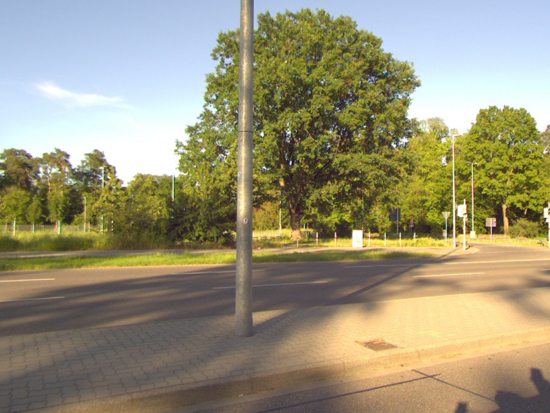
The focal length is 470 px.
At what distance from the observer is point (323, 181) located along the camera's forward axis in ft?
146

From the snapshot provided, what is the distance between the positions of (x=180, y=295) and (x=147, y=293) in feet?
2.85

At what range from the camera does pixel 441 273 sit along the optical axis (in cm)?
1292

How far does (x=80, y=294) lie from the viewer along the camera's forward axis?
8.75 metres

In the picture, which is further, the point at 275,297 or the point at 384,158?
the point at 384,158

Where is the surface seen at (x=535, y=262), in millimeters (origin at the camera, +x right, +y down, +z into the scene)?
(9876, 2023, 17528)

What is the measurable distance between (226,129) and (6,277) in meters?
33.2

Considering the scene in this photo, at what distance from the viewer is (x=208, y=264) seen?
15993mm

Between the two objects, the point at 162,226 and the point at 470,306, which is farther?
the point at 162,226

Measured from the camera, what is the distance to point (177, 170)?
1635 inches

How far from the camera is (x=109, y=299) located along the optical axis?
840cm

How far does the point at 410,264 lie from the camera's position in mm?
16101

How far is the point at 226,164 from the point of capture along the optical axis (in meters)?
30.0

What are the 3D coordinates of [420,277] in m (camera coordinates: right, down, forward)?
(3.80, 1.78, 12.17)

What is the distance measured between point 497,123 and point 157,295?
7766 cm

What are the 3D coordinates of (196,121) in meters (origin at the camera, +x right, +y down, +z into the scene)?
(-7.40, -7.71, 45.27)

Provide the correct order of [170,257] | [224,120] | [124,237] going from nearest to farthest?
1. [170,257]
2. [124,237]
3. [224,120]

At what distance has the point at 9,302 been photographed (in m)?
7.99

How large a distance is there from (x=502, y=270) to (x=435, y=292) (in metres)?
6.72

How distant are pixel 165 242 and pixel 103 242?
311 centimetres

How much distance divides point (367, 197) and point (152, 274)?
39.0 metres

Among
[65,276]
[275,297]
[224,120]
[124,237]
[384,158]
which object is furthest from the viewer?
[224,120]

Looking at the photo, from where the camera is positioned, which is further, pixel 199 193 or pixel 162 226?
pixel 199 193
